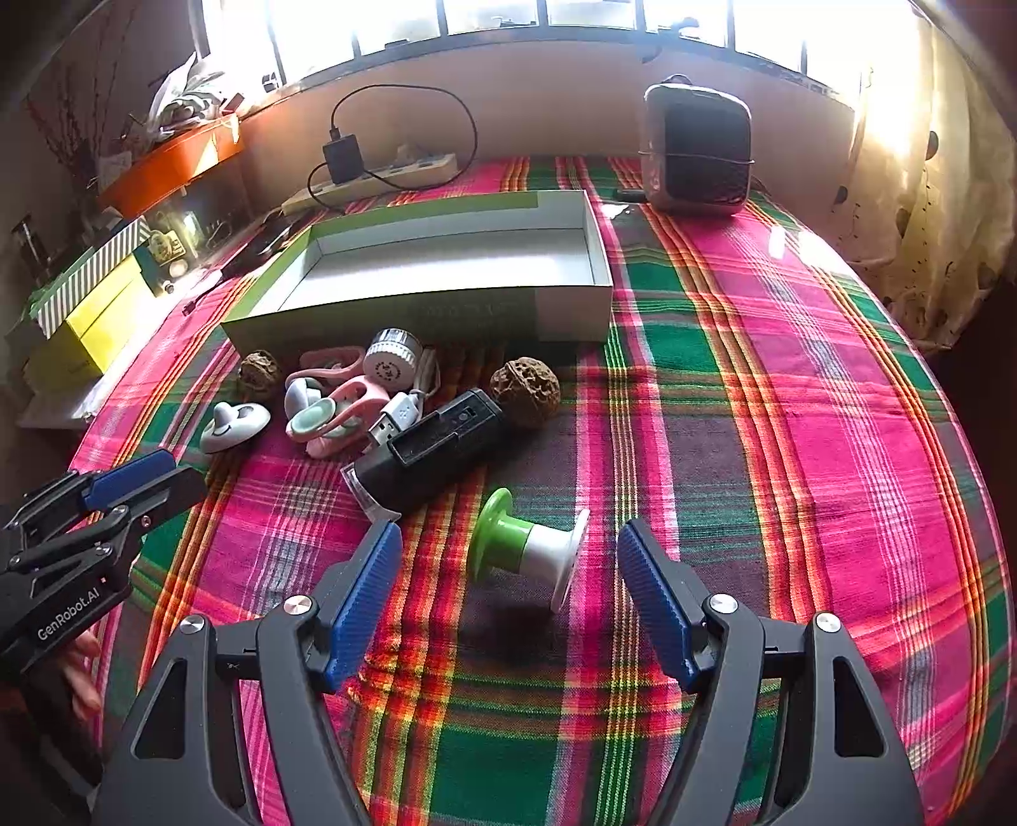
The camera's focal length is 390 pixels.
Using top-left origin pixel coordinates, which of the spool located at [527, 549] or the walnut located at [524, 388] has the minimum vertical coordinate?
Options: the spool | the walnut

the walnut

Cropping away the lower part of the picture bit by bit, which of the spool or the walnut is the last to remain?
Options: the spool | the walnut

the walnut

